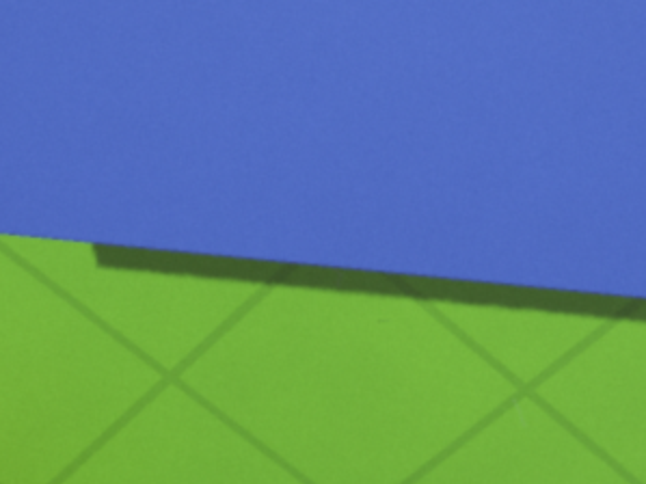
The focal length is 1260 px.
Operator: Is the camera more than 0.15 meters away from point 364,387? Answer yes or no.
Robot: Yes.
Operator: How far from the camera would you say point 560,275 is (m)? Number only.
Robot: 0.170
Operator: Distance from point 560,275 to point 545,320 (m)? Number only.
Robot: 0.041
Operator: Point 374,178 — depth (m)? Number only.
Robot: 0.168
